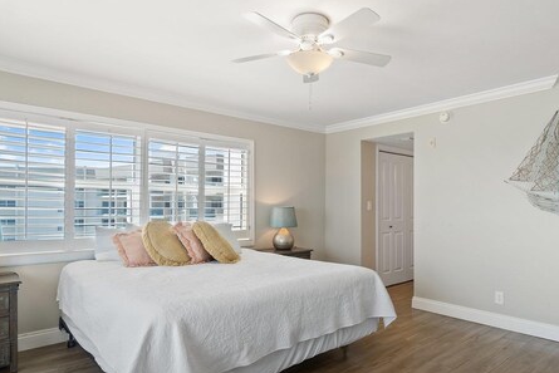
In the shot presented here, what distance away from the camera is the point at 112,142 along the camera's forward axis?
3810mm

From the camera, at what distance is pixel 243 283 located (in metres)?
2.53

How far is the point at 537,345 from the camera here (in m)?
3.19

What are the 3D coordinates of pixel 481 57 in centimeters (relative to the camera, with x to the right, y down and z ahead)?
(164, -104, 297)

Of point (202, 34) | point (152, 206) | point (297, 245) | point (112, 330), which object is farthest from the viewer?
point (297, 245)

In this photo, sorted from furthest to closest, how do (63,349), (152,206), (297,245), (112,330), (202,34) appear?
(297,245), (152,206), (63,349), (202,34), (112,330)

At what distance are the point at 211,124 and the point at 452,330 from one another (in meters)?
3.51

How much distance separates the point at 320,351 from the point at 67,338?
2.39m

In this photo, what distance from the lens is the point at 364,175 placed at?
525 cm

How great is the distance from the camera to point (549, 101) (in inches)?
135

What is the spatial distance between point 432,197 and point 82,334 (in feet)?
12.3

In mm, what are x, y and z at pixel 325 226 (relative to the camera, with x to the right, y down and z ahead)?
(727, 627, 5669)

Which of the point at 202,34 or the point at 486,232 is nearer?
the point at 202,34

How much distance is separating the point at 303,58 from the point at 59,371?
2.90 meters

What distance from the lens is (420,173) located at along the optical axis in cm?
446

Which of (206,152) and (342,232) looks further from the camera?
(342,232)

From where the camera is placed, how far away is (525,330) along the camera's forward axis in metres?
3.49

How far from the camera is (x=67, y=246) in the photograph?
351 cm

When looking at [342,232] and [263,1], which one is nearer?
[263,1]

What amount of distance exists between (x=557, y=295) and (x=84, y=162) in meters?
4.63

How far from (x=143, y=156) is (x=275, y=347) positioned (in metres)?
2.56

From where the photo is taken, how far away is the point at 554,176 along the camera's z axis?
3321 mm

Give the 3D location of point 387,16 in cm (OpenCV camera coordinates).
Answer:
(69, -108, 238)
